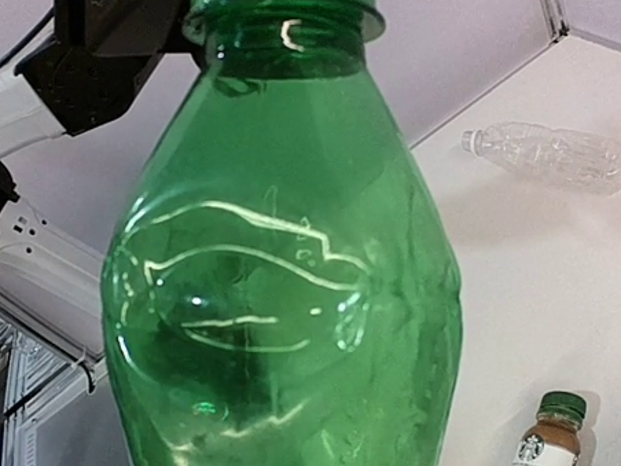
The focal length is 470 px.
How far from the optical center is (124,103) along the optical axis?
9.28 inches

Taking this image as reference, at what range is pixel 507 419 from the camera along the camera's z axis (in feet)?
1.219

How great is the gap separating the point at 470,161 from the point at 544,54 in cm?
27.1

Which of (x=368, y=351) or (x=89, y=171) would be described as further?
(x=89, y=171)

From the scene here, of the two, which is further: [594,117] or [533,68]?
[533,68]

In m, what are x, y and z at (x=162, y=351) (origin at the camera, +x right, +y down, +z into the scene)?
(-0.017, 0.014, 0.052)

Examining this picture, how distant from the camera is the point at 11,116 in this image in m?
0.245

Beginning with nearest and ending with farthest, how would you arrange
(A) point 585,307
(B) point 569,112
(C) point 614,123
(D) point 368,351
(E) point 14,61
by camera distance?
(D) point 368,351 < (E) point 14,61 < (A) point 585,307 < (C) point 614,123 < (B) point 569,112

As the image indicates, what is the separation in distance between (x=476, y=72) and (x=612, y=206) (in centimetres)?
37.0

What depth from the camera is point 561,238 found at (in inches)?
18.11

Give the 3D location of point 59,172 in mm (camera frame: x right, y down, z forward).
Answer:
(-339, -87, 573)

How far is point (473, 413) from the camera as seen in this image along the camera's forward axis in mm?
392

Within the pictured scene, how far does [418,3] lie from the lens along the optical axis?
626 millimetres

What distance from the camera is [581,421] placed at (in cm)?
31.2

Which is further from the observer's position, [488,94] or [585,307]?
[488,94]

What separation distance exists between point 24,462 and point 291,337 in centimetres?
87.7

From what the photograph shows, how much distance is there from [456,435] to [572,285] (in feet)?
0.616

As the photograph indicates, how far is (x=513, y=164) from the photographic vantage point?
562mm

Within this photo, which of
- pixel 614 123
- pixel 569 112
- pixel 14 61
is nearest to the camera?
pixel 14 61

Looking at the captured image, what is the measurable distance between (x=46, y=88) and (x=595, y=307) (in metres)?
0.478

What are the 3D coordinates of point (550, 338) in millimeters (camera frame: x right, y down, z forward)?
(229, 96, 399)

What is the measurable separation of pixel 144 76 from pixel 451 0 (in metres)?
0.574

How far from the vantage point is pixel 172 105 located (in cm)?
59.1
